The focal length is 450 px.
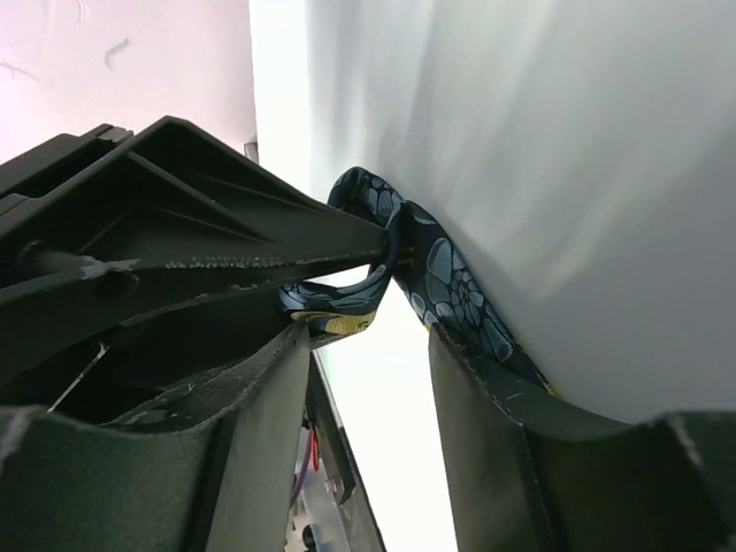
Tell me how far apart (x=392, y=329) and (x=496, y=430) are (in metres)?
0.143

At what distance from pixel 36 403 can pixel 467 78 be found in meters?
0.151

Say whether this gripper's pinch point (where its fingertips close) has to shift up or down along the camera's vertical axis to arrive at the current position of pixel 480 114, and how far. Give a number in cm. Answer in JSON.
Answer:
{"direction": "up", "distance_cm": 5.9}

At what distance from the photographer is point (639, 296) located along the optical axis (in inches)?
3.31

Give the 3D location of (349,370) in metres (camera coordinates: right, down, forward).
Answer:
(-0.013, 0.070, 0.310)

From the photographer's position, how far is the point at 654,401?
0.277 feet

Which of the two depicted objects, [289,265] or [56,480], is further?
[289,265]

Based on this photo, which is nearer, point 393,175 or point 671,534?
point 671,534

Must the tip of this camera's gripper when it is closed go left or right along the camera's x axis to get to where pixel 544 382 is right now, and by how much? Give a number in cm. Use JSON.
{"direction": "right", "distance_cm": 4.5}

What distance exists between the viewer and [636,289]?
0.277 feet

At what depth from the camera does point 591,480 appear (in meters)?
0.046

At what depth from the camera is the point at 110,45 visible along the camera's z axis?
40.0 cm

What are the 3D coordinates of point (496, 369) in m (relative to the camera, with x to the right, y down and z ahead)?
(0.029, 0.022, 0.100)

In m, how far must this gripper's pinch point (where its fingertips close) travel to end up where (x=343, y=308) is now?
0.011

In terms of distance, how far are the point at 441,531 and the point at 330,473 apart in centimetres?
22.5

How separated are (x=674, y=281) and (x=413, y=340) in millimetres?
124

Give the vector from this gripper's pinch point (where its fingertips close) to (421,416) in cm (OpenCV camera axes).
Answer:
(2.5, 4.9, 4.8)

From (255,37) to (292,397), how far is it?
14.56 inches

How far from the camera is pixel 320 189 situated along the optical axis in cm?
29.5

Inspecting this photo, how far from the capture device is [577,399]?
0.342 feet

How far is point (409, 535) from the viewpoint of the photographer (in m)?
0.245

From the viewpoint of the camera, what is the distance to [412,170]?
16.7cm

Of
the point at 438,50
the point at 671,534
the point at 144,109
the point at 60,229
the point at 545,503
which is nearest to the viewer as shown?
the point at 671,534

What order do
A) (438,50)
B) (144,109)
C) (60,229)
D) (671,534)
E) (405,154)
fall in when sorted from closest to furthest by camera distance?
(671,534)
(60,229)
(438,50)
(405,154)
(144,109)

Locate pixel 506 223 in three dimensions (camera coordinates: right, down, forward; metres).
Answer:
(0.037, -0.013, 0.119)

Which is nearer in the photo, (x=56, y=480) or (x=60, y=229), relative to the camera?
(x=56, y=480)

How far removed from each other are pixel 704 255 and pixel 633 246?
0.52 inches
